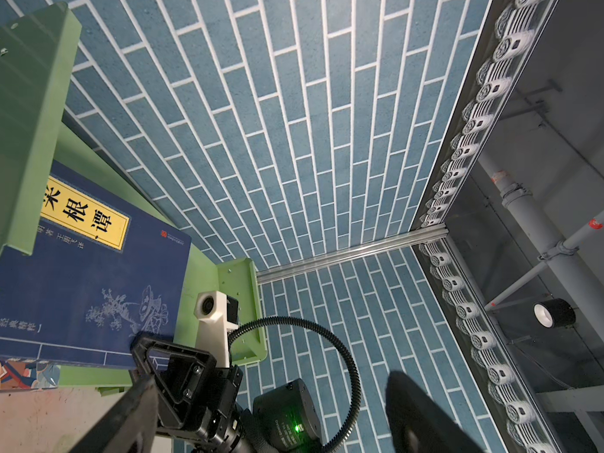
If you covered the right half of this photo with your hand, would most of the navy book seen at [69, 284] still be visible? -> Yes.
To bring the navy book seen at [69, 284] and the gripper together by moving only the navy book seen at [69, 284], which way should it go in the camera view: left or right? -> Right.
